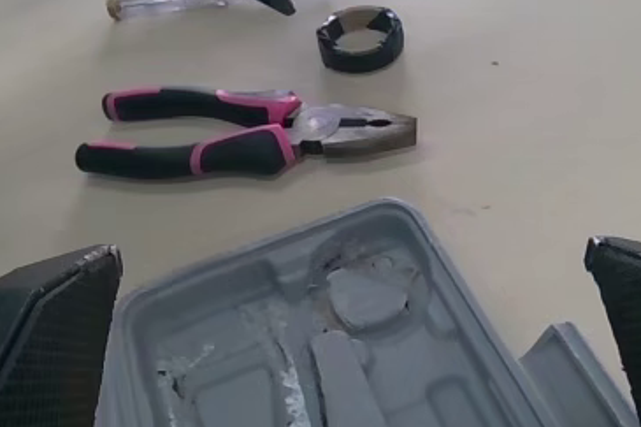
Q: How wide is the black tape roll, so I know how far to open the claw? (in centimetres) A rough figure will do. Tell me briefly.
A: Maybe 4 centimetres.
